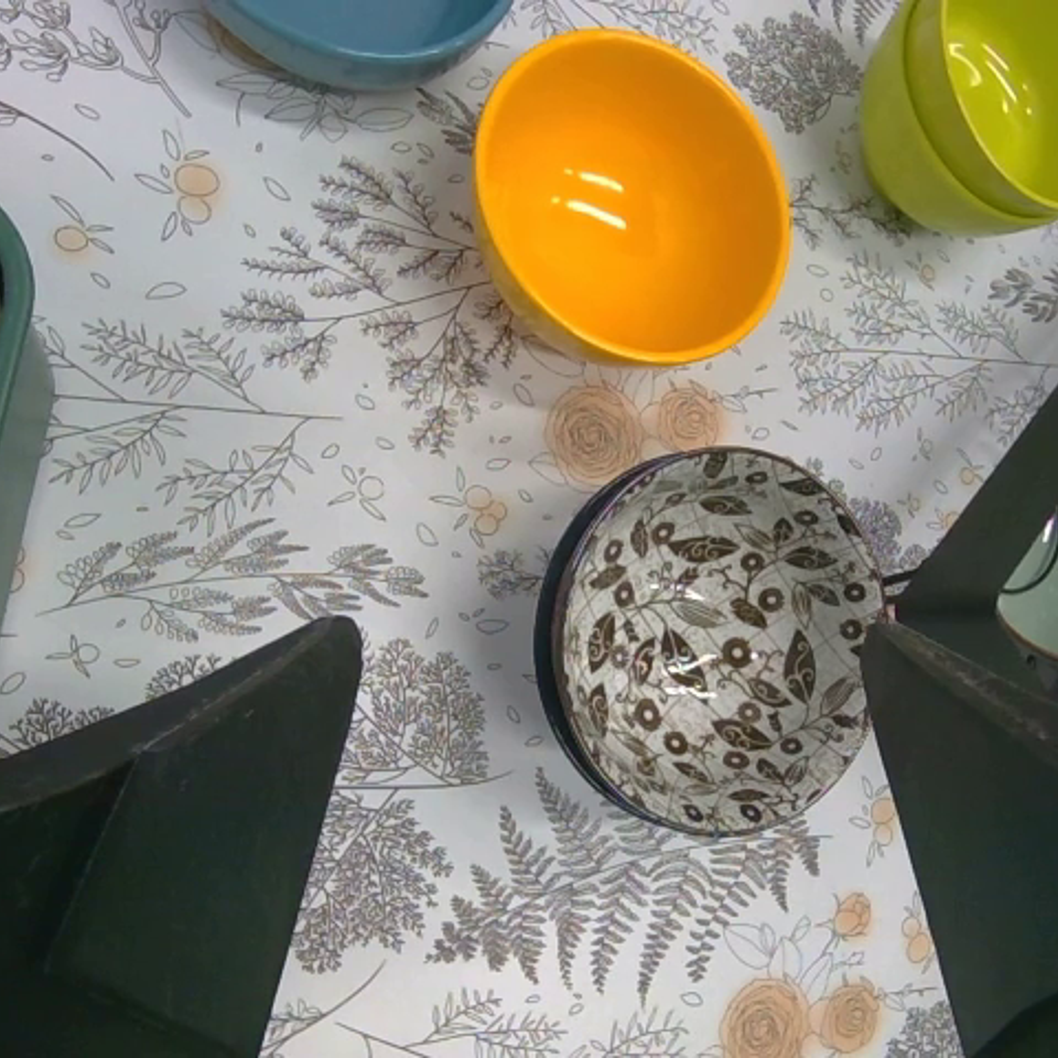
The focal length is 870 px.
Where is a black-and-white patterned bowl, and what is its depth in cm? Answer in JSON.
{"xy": [710, 607], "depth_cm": 30.9}
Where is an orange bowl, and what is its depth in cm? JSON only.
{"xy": [631, 188], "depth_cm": 31.3}
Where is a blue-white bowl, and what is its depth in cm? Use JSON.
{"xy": [353, 54], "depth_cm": 26.0}
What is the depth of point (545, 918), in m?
0.30
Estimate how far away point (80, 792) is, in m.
0.07
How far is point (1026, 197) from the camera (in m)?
0.33
